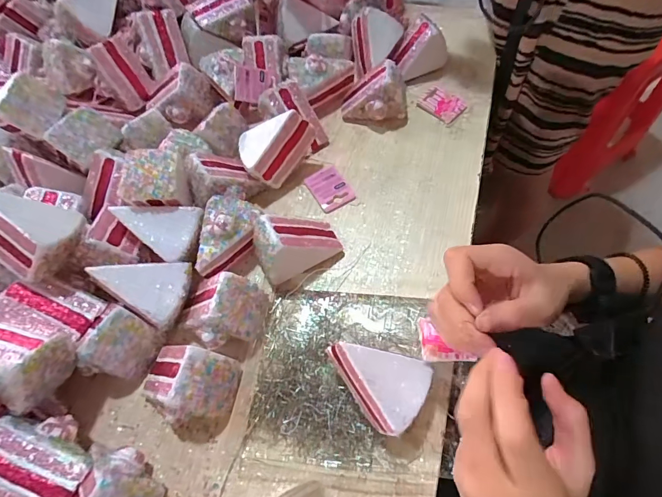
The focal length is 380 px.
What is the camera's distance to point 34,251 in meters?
0.357

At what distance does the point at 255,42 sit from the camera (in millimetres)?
528

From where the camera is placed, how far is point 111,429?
0.380 m

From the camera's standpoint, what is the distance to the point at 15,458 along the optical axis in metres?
0.319

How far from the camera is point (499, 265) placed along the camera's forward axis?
266 millimetres

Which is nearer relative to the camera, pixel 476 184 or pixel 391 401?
pixel 391 401

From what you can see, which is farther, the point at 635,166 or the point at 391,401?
the point at 635,166

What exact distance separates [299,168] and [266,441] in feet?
1.048

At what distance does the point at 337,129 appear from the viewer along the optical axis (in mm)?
532

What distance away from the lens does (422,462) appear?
1.090 ft

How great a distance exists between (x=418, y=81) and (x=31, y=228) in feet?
1.593

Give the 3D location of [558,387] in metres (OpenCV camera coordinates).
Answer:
(0.136, 0.083, 0.219)

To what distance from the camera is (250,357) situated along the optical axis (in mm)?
402

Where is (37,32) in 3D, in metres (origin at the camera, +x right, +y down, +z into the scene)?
(-0.436, -0.323, 0.615)

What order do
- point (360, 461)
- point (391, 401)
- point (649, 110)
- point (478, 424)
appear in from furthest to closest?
point (649, 110) > point (360, 461) > point (391, 401) > point (478, 424)

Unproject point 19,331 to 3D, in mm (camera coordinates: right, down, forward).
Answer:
(-258, 69, 344)

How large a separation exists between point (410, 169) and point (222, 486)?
39.3 centimetres

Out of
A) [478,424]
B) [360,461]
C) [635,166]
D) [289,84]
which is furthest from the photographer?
[635,166]

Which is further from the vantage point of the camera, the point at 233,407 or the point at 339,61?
the point at 339,61

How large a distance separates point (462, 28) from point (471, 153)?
10.00 inches

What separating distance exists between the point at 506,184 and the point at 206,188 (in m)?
0.630

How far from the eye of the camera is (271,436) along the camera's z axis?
35.7cm

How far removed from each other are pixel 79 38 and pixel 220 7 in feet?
0.701
